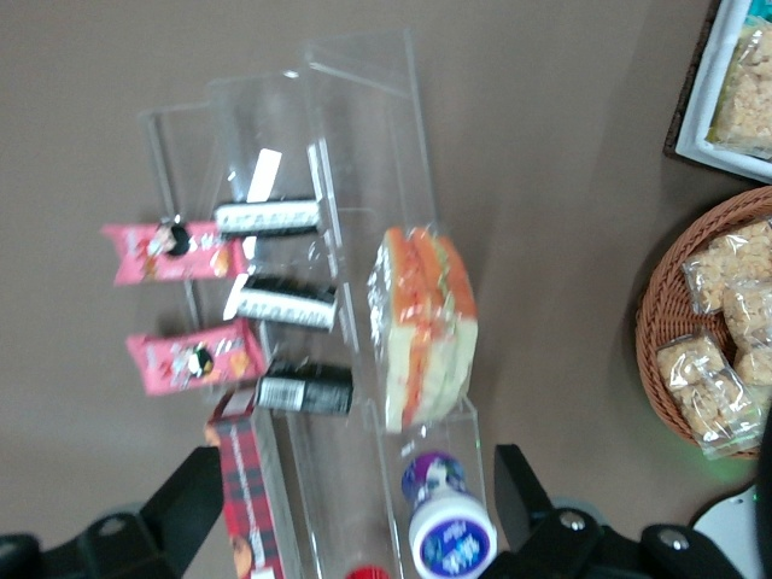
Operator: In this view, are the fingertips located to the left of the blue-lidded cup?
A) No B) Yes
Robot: B)
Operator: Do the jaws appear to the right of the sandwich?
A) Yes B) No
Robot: B)
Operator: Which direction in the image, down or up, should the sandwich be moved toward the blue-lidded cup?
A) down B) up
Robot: A)
